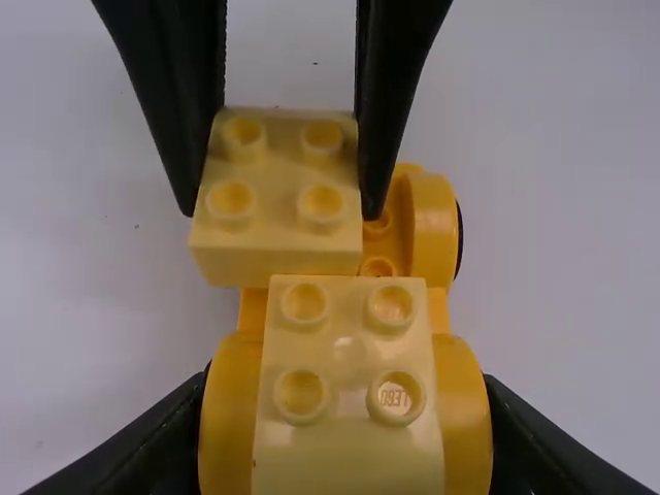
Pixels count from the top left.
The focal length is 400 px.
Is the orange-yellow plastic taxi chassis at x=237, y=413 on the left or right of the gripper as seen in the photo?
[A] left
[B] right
[A] left
